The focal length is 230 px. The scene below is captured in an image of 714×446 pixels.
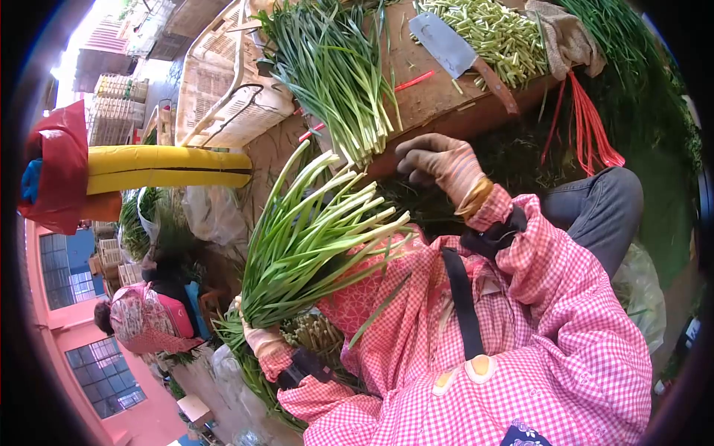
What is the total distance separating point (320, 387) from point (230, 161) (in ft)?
2.96

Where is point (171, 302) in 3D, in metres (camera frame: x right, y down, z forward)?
(-0.929, 0.379, 0.756)

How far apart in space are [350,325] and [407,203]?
1.205 ft

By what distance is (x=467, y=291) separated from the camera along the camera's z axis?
0.30 m

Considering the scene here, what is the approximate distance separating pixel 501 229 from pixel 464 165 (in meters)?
0.09

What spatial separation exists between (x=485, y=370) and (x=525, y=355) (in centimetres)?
5.4

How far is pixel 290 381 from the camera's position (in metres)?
0.30

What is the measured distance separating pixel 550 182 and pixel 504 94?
0.46m

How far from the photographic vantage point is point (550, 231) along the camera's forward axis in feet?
0.67

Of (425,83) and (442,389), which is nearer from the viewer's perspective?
(442,389)

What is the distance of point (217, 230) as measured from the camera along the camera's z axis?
937 mm

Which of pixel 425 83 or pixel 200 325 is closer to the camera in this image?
pixel 425 83

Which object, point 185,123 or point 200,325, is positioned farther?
point 200,325

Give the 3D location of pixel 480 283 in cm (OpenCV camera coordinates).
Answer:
(17.1, 8.9, 29.7)

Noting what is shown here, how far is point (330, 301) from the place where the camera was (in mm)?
335

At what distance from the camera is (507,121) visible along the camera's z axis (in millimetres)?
495

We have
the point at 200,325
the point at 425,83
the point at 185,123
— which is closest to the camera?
the point at 425,83

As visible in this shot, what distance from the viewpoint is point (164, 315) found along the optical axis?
27.74 inches

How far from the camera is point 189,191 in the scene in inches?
33.04

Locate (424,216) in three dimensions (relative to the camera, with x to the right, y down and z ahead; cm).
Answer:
(15.4, -1.9, 57.9)

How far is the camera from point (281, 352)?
12.45 inches

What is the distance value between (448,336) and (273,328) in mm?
292

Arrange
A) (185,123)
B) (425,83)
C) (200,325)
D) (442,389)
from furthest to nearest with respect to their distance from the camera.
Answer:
(200,325) → (185,123) → (425,83) → (442,389)
